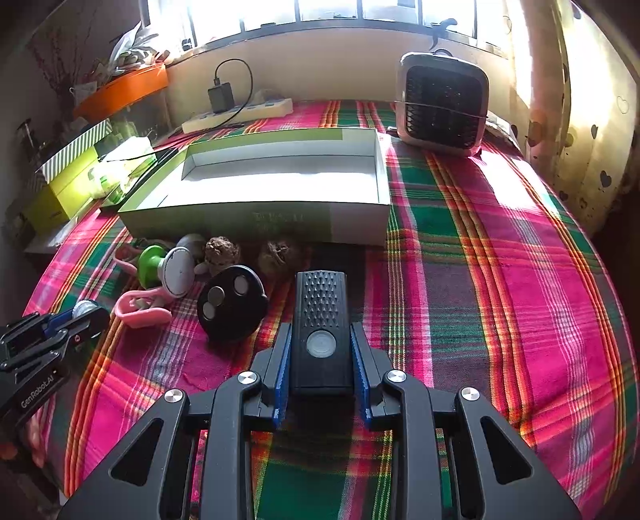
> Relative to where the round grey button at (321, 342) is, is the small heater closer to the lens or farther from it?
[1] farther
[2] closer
1
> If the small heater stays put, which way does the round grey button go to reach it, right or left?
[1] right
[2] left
1
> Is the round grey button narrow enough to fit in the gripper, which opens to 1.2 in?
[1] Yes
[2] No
1
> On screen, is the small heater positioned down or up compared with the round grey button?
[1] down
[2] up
2
